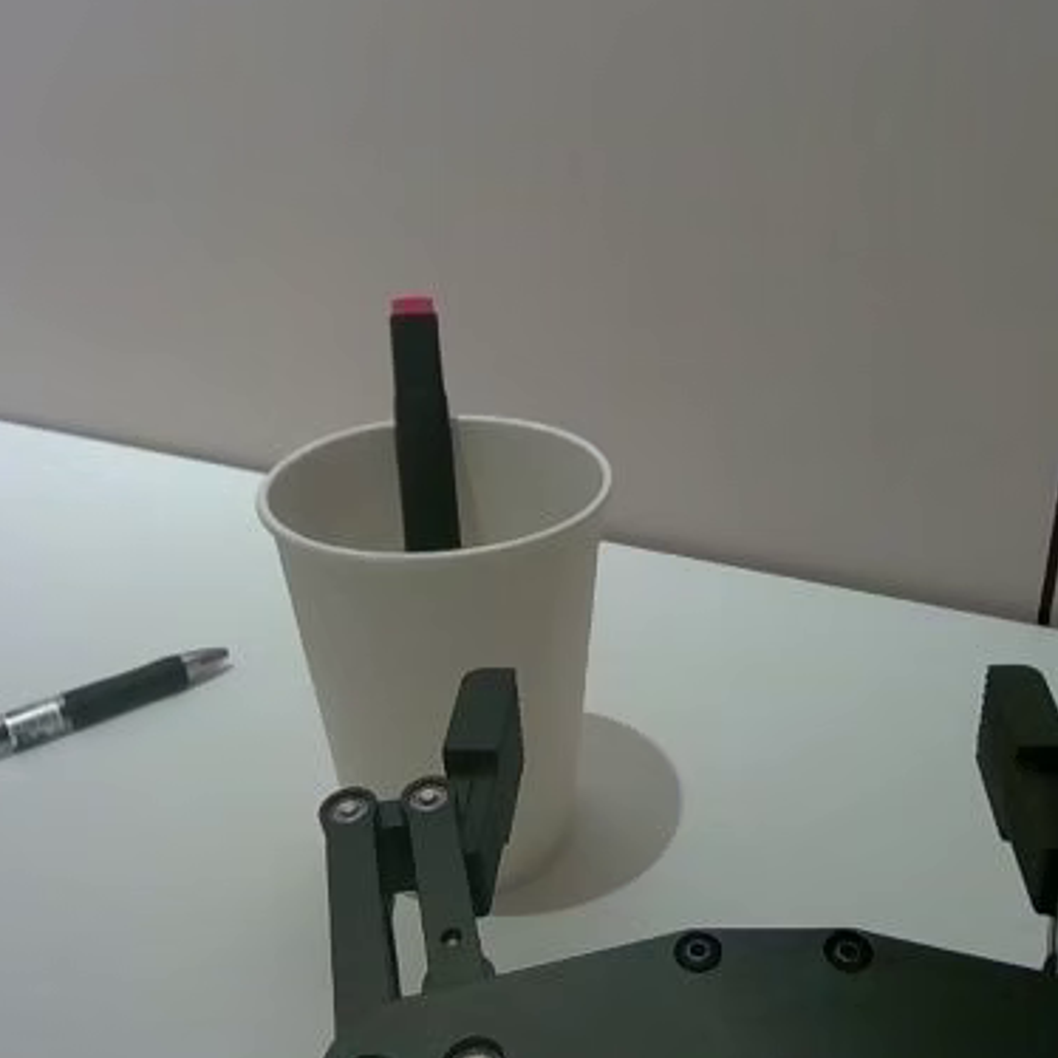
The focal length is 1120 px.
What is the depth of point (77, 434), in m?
0.614
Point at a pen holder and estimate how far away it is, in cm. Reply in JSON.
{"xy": [451, 606], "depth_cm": 24.9}
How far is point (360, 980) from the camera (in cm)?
13.0
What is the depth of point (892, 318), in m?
0.421
